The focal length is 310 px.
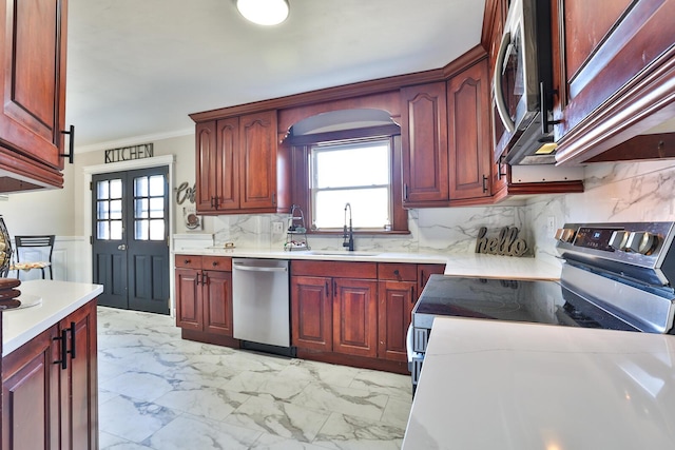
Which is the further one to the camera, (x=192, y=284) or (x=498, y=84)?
(x=192, y=284)

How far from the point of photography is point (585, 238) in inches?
45.9

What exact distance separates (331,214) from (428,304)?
228 centimetres

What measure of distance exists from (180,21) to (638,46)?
7.28 ft

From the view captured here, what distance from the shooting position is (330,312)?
2582 millimetres

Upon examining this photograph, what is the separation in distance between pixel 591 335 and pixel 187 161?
425cm

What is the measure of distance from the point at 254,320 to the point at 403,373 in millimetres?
1330

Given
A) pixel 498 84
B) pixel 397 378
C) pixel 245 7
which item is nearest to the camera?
pixel 498 84

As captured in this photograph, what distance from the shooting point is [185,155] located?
158 inches

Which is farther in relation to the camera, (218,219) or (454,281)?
(218,219)

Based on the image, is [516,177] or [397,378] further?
[397,378]

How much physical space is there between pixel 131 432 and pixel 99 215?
3940mm

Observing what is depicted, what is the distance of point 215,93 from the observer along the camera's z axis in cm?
290

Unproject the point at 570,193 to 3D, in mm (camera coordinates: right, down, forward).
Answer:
(1135, -154, 1533)

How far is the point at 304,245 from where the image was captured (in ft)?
10.7

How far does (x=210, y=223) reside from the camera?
3846 millimetres

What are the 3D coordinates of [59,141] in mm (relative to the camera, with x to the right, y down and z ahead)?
(-950, -285, 1073)

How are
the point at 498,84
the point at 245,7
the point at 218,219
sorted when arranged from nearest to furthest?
the point at 498,84 → the point at 245,7 → the point at 218,219

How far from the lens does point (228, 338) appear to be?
9.78 ft

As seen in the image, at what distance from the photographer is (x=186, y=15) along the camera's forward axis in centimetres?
183

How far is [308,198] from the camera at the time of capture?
3.31 meters

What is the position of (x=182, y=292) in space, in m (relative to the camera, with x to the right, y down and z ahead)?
(-1.55, 0.68, 3.16)

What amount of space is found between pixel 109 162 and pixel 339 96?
12.1 ft
